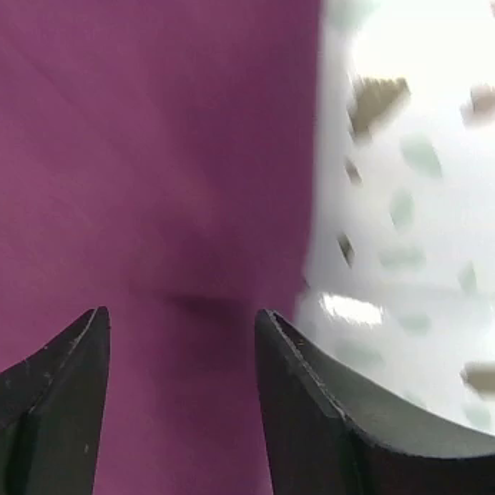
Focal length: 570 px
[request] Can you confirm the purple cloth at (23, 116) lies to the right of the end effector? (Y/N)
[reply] N.
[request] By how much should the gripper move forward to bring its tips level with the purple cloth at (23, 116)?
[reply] 92 mm.
